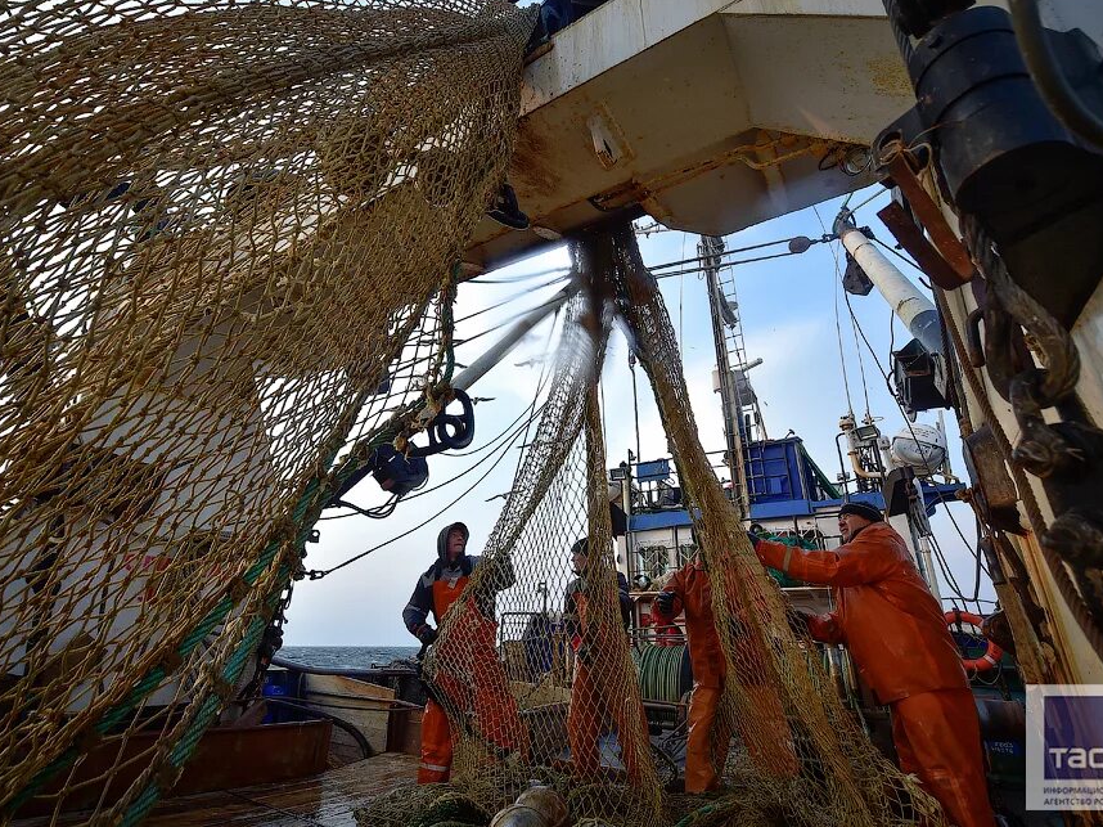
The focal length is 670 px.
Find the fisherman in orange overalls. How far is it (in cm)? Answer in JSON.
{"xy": [463, 655], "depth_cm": 462.7}
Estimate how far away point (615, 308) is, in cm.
472.6
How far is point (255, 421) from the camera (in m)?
2.64
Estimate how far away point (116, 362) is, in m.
2.42
